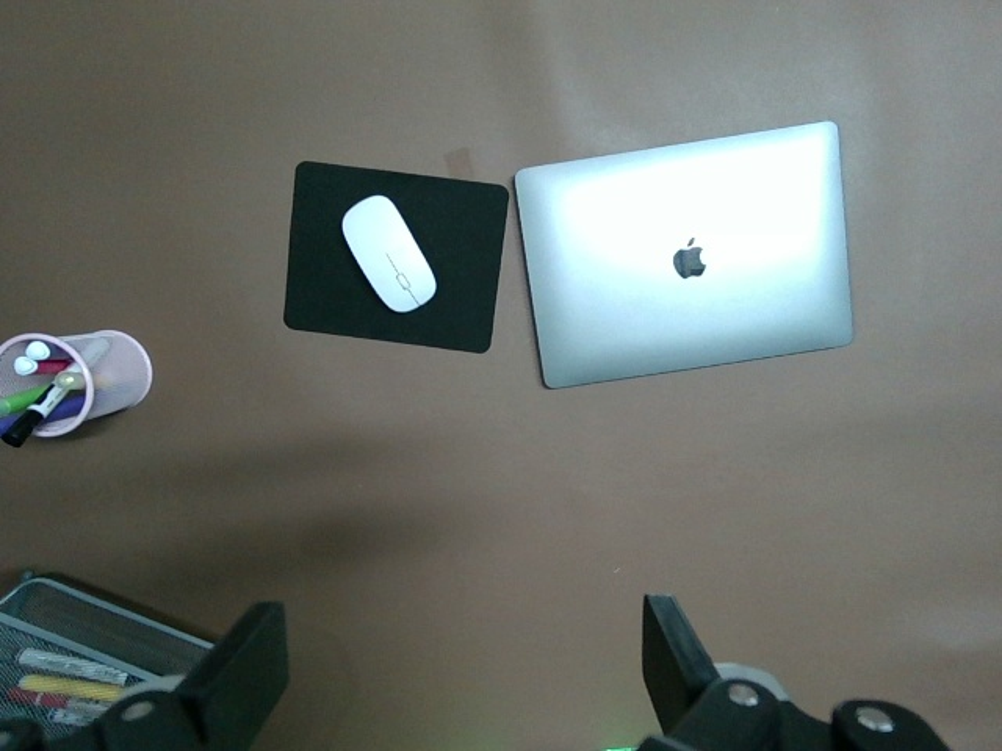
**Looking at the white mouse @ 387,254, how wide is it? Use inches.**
about 2.2 inches

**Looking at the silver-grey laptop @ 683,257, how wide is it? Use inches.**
about 8.3 inches

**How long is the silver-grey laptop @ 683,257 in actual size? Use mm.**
about 301 millimeters

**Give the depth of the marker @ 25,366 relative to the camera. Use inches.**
about 19.0 inches

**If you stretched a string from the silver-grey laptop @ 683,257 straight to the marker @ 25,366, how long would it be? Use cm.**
about 57.3 centimeters

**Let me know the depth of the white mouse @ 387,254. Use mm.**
about 571 millimeters

